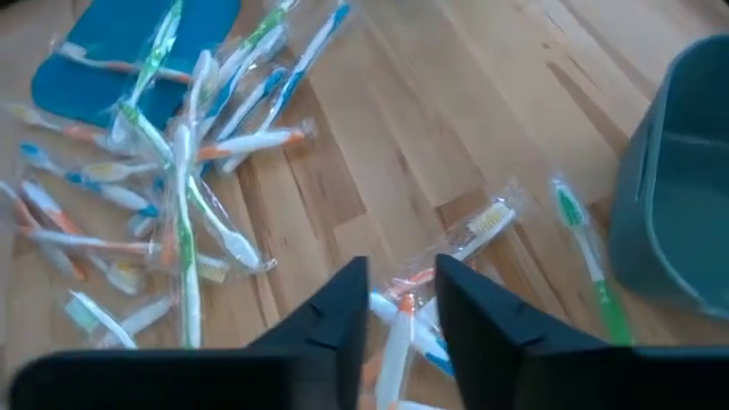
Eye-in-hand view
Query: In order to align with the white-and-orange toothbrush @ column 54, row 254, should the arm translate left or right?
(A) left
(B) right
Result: A
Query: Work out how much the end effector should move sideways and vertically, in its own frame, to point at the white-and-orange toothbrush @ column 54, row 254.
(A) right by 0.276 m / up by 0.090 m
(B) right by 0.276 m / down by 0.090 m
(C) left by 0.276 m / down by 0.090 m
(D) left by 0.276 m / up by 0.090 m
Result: C
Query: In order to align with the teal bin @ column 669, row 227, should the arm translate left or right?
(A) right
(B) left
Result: A
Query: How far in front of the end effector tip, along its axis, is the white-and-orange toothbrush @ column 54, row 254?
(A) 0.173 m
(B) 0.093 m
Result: A
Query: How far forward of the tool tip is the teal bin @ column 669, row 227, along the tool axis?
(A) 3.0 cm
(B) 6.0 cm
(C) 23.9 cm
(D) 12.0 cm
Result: D
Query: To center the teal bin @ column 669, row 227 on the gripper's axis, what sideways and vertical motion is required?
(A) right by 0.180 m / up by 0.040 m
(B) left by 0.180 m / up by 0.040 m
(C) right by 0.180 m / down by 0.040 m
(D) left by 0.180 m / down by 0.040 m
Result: C
